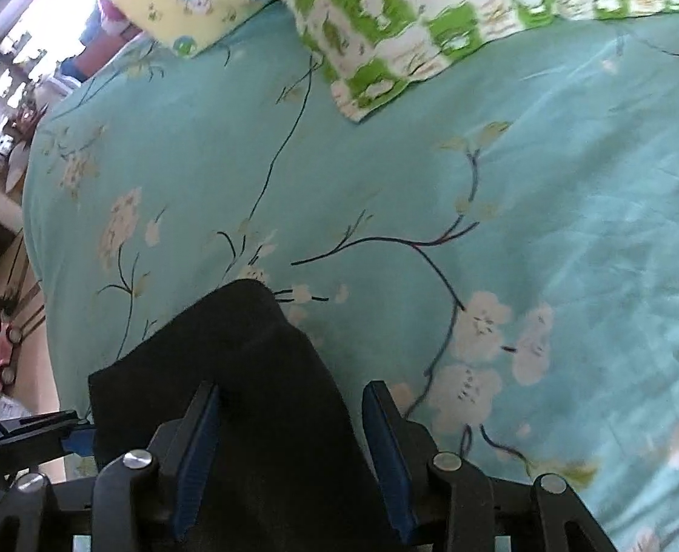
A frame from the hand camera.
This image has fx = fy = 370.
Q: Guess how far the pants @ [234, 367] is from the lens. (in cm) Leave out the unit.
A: 12.6
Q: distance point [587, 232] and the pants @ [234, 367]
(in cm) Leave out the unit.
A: 15.0
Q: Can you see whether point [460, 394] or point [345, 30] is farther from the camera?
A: point [345, 30]
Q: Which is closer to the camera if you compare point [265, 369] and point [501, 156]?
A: point [265, 369]
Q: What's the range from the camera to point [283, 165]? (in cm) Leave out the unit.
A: 22.1
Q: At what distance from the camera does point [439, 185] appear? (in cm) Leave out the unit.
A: 16.9
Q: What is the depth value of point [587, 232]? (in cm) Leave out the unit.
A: 12.9
